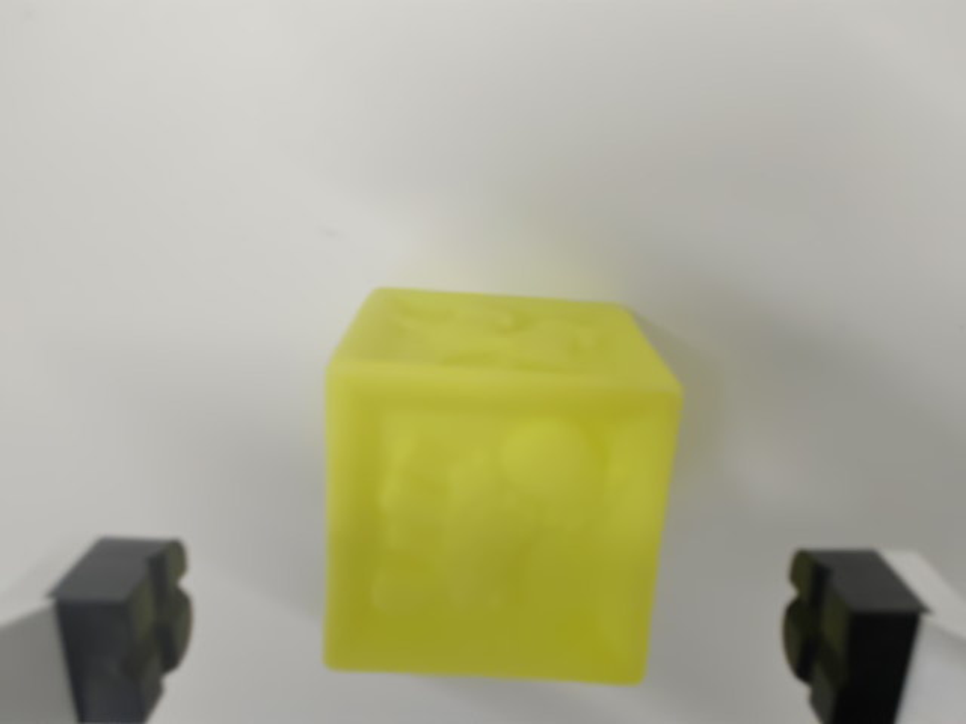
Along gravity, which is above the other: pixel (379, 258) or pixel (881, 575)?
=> pixel (881, 575)
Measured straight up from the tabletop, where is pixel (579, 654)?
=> 5.2 cm
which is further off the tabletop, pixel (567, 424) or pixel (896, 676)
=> pixel (896, 676)
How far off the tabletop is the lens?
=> 16.1 cm
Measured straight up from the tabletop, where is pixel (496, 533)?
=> 4.9 cm
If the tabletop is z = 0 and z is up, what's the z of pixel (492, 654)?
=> 5.1 cm
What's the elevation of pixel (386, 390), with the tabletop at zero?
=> 5.1 cm
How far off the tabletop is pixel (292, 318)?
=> 0.0 cm
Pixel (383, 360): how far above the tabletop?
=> 4.7 cm
